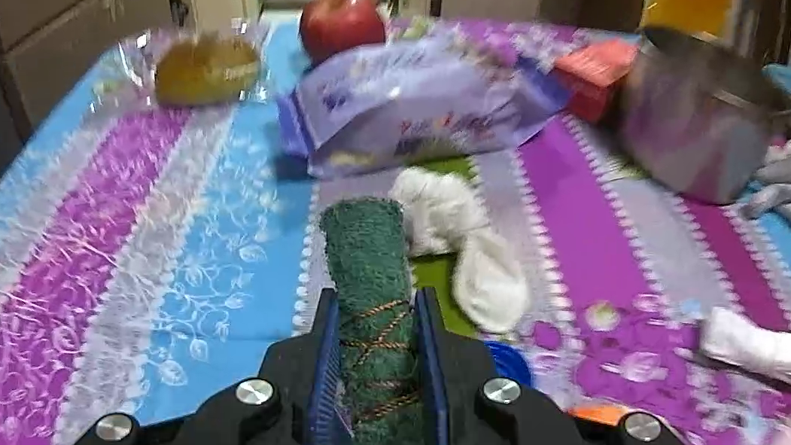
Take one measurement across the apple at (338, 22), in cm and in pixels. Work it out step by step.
True size ≈ 7.0 cm
Endpoints: (300, 36), (378, 9)
Size in pixels = √((378 − 300)² + (36 − 9)²) = 83 px
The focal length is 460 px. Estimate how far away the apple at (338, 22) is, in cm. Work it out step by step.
Distance from the camera = focal length × true size ÷ size in pixels = 460 × 7.0 ÷ 83 = 38.8 cm
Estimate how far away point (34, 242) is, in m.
0.241
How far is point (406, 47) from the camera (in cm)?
31.1
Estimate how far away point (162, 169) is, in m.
0.298
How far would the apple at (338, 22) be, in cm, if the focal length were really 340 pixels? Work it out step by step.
Distance from the camera = focal length × true size ÷ size in pixels = 340 × 7.0 ÷ 83 = 28.7 cm
